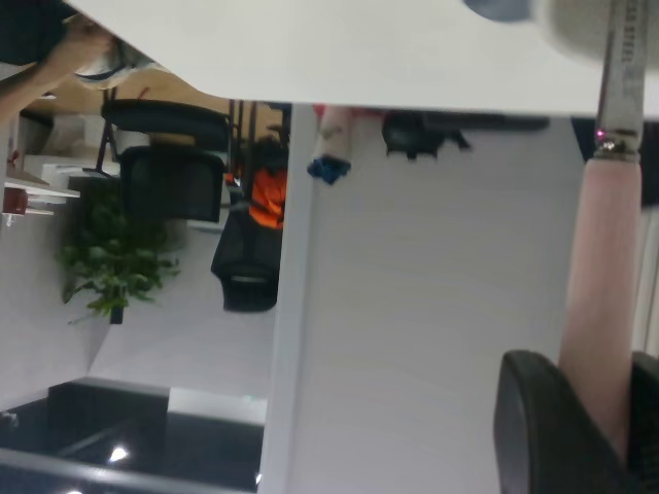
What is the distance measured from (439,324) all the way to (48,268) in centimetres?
315.3

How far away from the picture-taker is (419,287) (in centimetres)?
132.4

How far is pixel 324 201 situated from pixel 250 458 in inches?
117.75

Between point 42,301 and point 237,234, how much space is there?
1.530m

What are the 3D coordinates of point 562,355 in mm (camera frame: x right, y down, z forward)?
(44, 20, 125)

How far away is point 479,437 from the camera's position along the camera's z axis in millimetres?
1301

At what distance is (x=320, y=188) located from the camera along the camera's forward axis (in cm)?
138.0

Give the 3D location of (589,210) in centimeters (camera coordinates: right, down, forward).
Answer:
(5.1, -0.9, 12.9)

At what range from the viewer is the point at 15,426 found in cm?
439.4

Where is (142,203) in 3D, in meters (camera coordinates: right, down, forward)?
(-0.832, -0.222, 2.724)

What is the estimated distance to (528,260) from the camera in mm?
1262

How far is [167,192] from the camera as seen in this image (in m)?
2.694

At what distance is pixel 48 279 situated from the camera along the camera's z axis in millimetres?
3818

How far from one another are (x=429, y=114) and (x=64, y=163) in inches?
128.93

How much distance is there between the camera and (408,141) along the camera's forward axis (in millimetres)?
1234

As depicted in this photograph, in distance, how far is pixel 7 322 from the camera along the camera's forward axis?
11.921ft

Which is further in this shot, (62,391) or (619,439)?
(62,391)

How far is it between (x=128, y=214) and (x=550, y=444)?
282.1cm

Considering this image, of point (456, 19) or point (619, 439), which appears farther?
point (456, 19)

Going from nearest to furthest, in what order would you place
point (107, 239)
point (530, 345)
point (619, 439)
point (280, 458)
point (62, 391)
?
point (619, 439) → point (530, 345) → point (280, 458) → point (107, 239) → point (62, 391)

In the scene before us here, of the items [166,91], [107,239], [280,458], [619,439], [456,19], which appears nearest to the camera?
[619,439]

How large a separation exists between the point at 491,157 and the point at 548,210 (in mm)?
152

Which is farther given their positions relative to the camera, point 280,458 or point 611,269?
point 280,458
